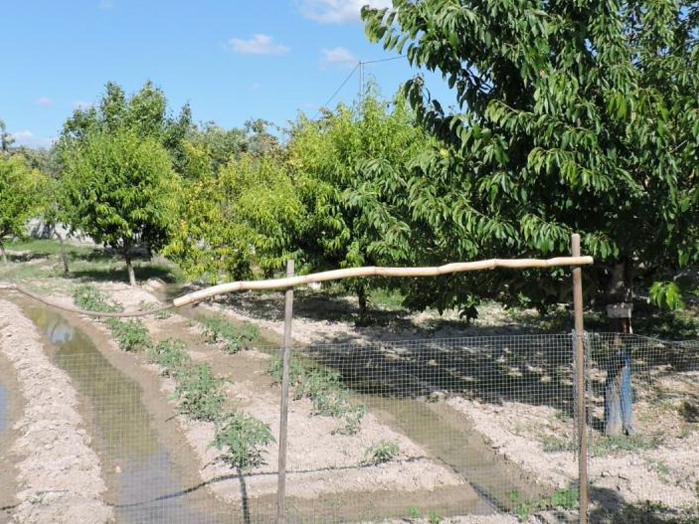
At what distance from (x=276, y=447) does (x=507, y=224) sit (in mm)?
3823

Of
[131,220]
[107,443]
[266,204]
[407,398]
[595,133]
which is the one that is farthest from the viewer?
[131,220]

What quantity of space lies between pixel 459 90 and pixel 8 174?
84.1 ft

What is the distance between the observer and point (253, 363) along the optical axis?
13.6m

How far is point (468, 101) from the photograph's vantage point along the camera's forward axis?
27.4ft

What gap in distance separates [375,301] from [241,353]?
6297 millimetres

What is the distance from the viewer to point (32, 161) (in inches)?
2212

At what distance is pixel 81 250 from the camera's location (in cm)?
3517

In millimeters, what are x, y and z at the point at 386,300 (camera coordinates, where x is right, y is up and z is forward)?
(944, -973, 20097)

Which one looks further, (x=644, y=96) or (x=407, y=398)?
(x=407, y=398)

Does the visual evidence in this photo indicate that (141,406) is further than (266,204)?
No

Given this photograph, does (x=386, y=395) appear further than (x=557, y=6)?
Yes

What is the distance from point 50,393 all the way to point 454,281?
6288 millimetres

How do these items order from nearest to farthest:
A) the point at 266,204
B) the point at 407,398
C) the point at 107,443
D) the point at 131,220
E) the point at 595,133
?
1. the point at 595,133
2. the point at 107,443
3. the point at 407,398
4. the point at 266,204
5. the point at 131,220

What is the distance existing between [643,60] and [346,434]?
5.65 metres

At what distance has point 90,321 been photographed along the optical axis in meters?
18.3

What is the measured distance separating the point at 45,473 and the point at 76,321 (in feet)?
34.5

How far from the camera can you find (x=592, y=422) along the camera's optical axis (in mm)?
10174

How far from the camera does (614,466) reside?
340 inches

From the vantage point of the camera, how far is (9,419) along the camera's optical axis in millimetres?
10640

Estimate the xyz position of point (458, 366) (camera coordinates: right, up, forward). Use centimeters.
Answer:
(179, -170, 1297)

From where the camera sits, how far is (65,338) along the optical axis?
16.4m

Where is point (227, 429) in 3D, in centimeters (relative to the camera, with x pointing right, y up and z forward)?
(-149, -202, 943)
